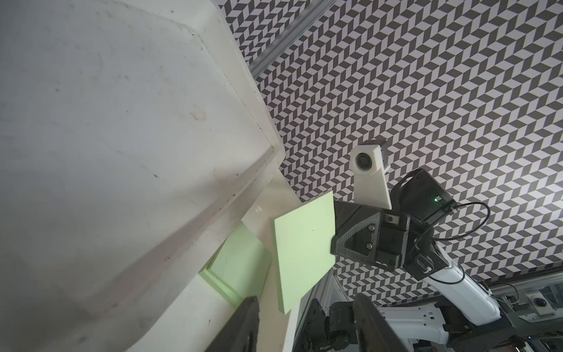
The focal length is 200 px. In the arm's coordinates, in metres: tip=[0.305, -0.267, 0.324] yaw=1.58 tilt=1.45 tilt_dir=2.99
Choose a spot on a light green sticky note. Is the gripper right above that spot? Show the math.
Light green sticky note: pixel (303, 229)
Spot straight below the gripper: (209, 331)
Error right in the image ≈ 0.027 m
Error up in the image ≈ 0.066 m
Image right, in the arm's axes = (cos(yaw), sin(yaw)) = (cos(1.58), sin(1.58)) = (-0.009, 1.000)
Image up, in the arm's axes = (-sin(yaw), cos(yaw)) = (-1.000, -0.009)
Move = error right × image right + error up × image up = 0.027 × (-0.009, 1.000) + 0.066 × (-1.000, -0.009) = (-0.066, 0.026) m
Goal = tip + move = (0.305, -0.267) + (-0.066, 0.026) = (0.239, -0.241) m
Distance to move = √((-0.066)² + 0.026²) = 0.071 m
Lined up (within 0.02 m)? 0.071 ≥ 0.02, so no
